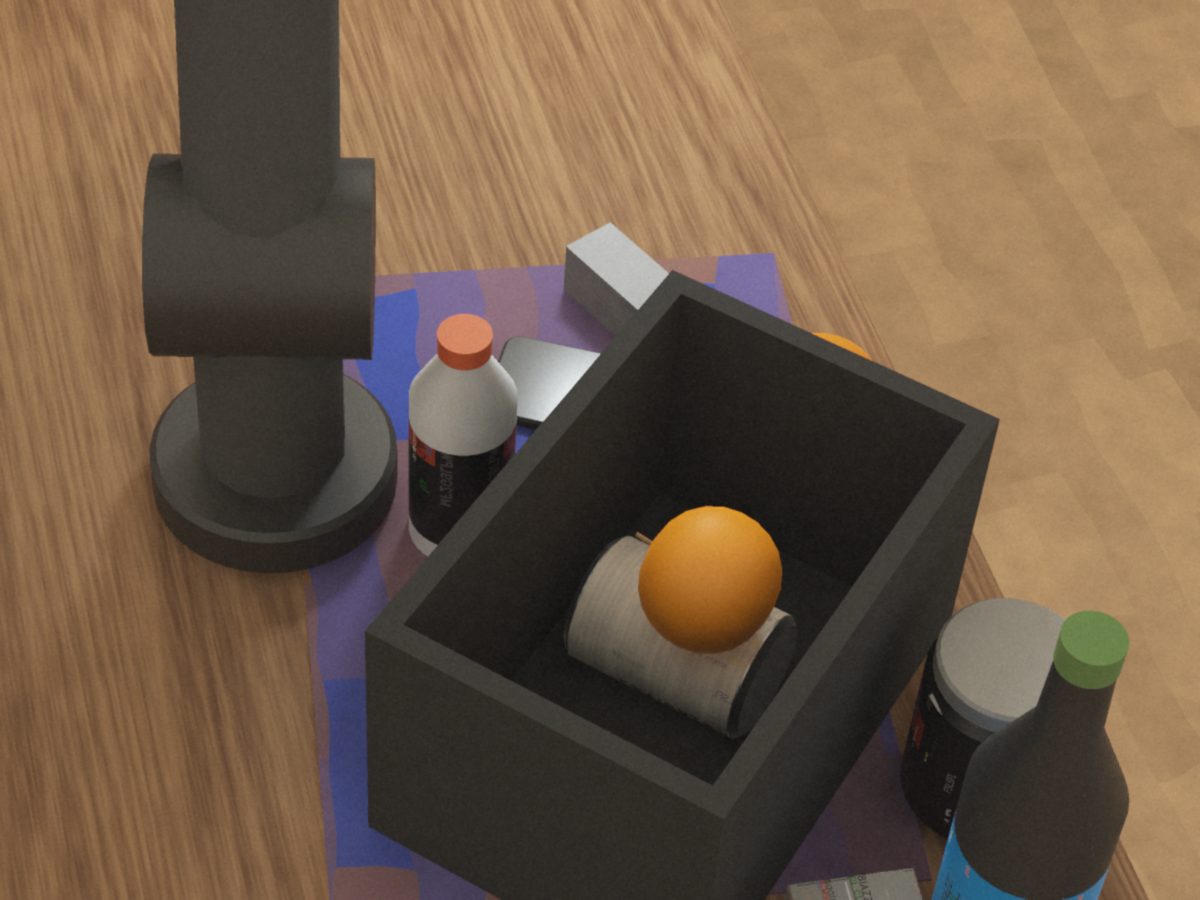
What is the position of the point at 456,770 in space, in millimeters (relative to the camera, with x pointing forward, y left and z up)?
(1351, 72, -160)

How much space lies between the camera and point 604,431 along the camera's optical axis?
146.1 centimetres

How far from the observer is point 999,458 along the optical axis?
2709 mm

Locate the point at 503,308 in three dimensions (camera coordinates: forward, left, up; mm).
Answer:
(1699, 61, 89)

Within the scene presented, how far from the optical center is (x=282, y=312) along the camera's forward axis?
1.41m

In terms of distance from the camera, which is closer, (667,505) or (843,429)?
(843,429)

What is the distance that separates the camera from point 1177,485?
8.849 ft

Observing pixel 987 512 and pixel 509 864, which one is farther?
pixel 987 512

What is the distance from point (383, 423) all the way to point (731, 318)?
236mm

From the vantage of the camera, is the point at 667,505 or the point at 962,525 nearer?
the point at 962,525

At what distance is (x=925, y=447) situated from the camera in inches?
57.15

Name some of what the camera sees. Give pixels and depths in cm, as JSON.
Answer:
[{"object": "bottle", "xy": [457, 428], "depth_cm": 147.4}, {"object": "block", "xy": [610, 276], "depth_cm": 166.9}]

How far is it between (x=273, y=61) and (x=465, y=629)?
0.31 meters

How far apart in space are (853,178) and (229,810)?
5.497 feet

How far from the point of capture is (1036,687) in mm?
1376

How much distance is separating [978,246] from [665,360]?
146.7 cm

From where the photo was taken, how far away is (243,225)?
4.587 feet

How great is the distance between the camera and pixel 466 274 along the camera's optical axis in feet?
5.63
